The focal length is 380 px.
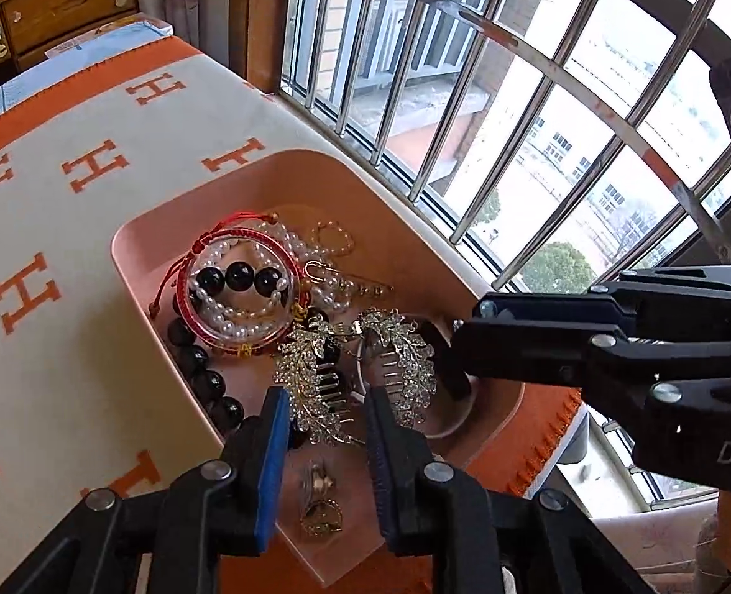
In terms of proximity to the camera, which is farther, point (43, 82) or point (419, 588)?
point (43, 82)

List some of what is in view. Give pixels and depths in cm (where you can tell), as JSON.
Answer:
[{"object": "barred window", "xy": [509, 68]}, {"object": "black bead bracelet", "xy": [197, 367]}, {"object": "pink tray", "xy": [197, 199], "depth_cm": 17.6}, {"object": "blanket", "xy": [43, 229], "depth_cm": 18.6}]

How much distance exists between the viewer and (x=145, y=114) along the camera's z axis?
10.02 inches

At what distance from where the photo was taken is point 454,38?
47.2cm

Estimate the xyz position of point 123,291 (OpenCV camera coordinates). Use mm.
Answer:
(-135, -3, 183)

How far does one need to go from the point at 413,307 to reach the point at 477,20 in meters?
0.457

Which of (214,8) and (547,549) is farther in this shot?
(214,8)

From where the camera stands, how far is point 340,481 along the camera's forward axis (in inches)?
6.38

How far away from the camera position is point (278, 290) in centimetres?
18.1

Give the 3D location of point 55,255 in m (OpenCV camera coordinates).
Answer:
(-0.193, -0.028, 0.181)

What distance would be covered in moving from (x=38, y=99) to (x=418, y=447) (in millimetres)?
455

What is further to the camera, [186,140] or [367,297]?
[186,140]

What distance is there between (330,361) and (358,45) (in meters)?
0.662

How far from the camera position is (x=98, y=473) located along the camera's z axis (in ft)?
0.445

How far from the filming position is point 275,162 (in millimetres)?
197

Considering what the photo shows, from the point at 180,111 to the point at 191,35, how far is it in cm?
80.8

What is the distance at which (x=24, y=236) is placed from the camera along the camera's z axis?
18.0 centimetres

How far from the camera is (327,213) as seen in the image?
0.231m
